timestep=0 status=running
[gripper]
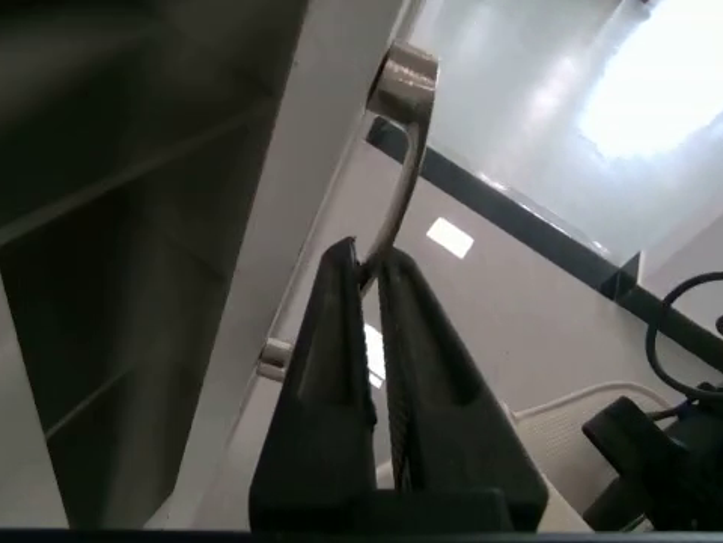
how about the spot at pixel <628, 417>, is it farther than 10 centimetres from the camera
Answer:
yes
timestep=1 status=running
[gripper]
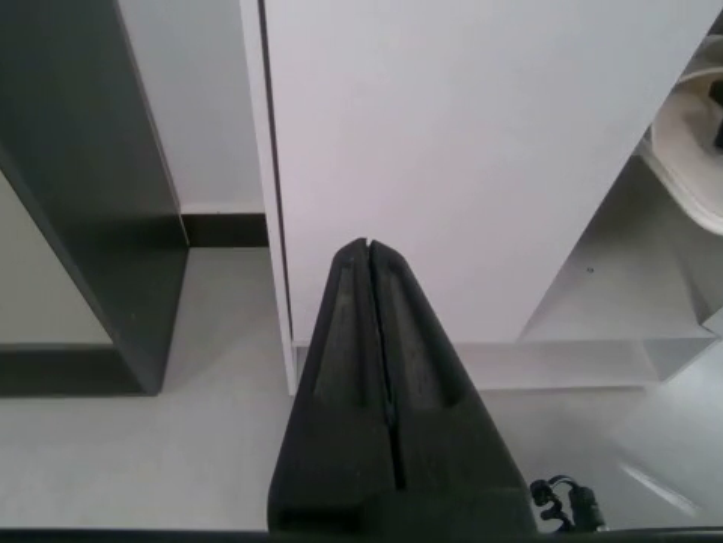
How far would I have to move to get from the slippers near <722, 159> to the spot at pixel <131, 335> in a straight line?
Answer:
approx. 64.3 centimetres
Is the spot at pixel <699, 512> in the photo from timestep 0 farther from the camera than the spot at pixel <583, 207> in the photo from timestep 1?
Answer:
no
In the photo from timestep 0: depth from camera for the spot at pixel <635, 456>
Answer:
approx. 27.5 centimetres
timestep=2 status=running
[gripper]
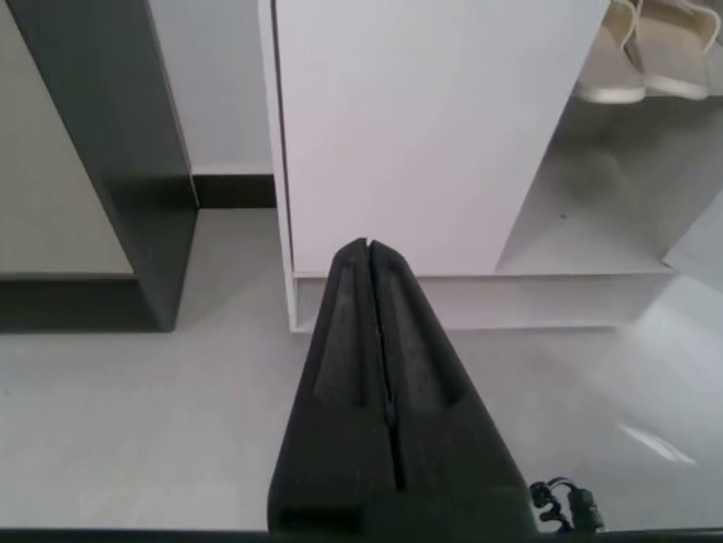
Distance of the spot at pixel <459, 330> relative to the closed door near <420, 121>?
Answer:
approx. 40.7 centimetres
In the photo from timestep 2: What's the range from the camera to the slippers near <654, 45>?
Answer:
approx. 56.8 centimetres
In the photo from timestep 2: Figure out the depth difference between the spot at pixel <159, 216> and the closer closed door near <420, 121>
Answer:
approx. 21.3 centimetres
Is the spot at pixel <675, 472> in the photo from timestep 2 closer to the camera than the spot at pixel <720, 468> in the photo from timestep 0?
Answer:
no
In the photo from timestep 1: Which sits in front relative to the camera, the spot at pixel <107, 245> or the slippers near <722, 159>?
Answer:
the slippers near <722, 159>
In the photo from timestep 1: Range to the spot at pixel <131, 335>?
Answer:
approx. 59.0 centimetres
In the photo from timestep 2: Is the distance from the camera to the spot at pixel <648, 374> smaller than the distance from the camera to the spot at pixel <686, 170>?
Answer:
no
